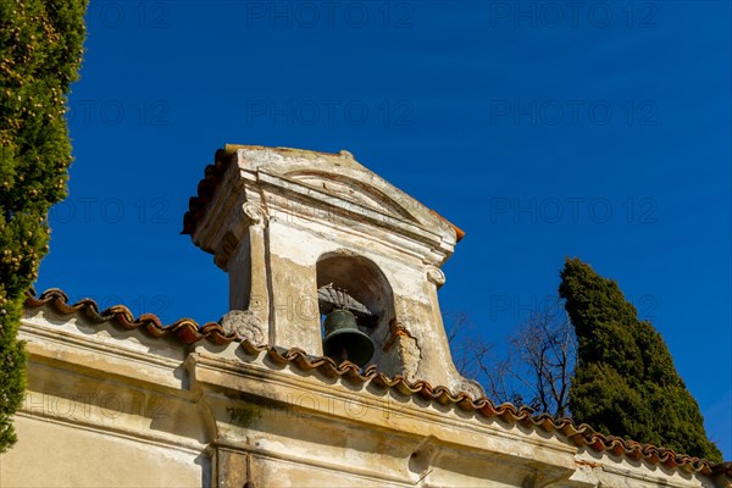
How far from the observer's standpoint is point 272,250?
9109 millimetres

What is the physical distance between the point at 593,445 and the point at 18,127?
5.33 meters

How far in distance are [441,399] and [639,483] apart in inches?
90.6

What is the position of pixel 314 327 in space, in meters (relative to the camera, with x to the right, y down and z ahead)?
(-0.43, 0.70, 8.70)

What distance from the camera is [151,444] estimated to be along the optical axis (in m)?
7.02

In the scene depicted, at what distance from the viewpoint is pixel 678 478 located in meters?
9.27

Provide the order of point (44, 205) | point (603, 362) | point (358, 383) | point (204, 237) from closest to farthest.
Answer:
1. point (44, 205)
2. point (358, 383)
3. point (204, 237)
4. point (603, 362)

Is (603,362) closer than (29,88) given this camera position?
No

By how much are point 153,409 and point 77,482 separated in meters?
0.75

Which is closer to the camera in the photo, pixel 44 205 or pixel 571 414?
pixel 44 205

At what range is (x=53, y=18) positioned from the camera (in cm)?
727

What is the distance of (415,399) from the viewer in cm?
789

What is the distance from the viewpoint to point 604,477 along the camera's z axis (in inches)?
348

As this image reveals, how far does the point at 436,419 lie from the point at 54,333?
9.50 ft

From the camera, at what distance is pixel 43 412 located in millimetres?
6742

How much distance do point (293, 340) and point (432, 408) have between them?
4.26 feet

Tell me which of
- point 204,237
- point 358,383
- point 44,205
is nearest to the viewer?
point 44,205

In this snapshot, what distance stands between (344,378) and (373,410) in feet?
1.05

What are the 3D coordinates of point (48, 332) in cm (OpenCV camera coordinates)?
(-207, 58, 677)

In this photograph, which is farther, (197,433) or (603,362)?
(603,362)

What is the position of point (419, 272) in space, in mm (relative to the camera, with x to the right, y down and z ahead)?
(507, 274, 9953)

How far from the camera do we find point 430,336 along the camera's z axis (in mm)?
9398

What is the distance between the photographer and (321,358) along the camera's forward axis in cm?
757
